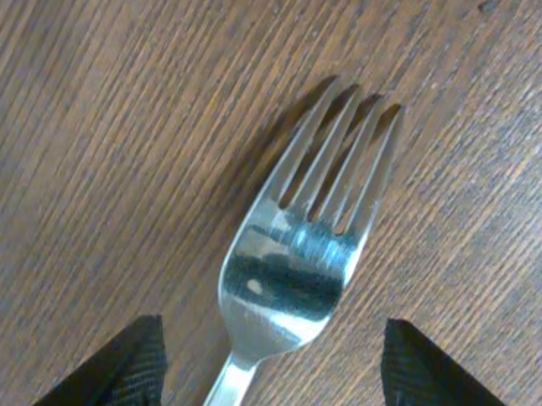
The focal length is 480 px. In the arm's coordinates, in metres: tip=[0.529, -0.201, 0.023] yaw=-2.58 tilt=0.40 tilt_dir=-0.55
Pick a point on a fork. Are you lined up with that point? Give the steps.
Fork: at (290, 263)
Going straight down, the gripper lands at: (285, 302)
Error right in the picture ~ 0.001 m
Error up in the picture ~ 0.010 m
Picture right, in the arm's axes = (cos(yaw), sin(yaw)) = (cos(-2.58), sin(-2.58)) = (-0.846, -0.533)
Picture up, in the arm's axes = (-sin(yaw), cos(yaw)) = (0.533, -0.846)
Move = error right * picture right + error up * picture up = 0.001 * (-0.846, -0.533) + 0.010 * (0.533, -0.846) = (0.004, -0.009) m
Goal = tip + move = (0.529, -0.201) + (0.004, -0.009) = (0.533, -0.210) m
Length of the move = sqrt(0.004**2 + (-0.009)**2) = 0.010 m
Lined up (within 0.02 m)? 0.010 < 0.02, so yes
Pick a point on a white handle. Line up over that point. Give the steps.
White handle: at (224, 397)
Going straight down, the gripper lands at: (285, 302)
Error right in the picture ~ -0.016 m
Error up in the picture ~ -0.030 m
Picture right, in the arm's axes = (cos(yaw), sin(yaw)) = (cos(-2.58), sin(-2.58)) = (-0.846, -0.533)
Picture up, in the arm's axes = (-sin(yaw), cos(yaw)) = (0.533, -0.846)
Move = error right * picture right + error up * picture up = -0.016 * (-0.846, -0.533) + (-0.030) * (0.533, -0.846) = (-0.002, 0.034) m
Goal = tip + move = (0.529, -0.201) + (-0.002, 0.034) = (0.527, -0.167) m
Length of the move = sqrt((-0.002)**2 + 0.034**2) = 0.034 m
Lined up before moving (within 0.02 m)? 0.034 >= 0.02, so no
